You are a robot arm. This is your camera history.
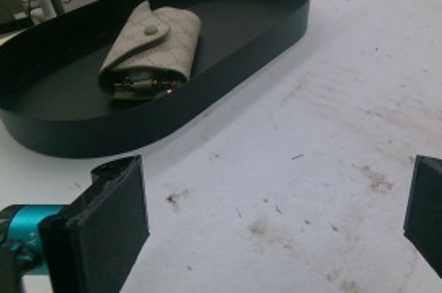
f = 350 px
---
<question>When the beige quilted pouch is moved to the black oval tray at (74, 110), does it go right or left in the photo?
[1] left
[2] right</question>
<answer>[1]</answer>
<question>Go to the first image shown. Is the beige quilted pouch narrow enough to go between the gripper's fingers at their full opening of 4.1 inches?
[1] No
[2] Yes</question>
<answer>[2]</answer>
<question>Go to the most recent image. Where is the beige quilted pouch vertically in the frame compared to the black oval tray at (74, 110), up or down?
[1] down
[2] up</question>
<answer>[2]</answer>
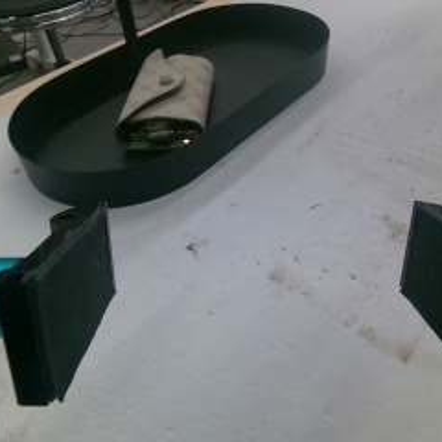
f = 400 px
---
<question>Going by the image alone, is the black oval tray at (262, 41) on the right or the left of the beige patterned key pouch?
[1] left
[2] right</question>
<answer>[2]</answer>
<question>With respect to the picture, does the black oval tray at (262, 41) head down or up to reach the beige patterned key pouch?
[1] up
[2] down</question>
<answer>[2]</answer>
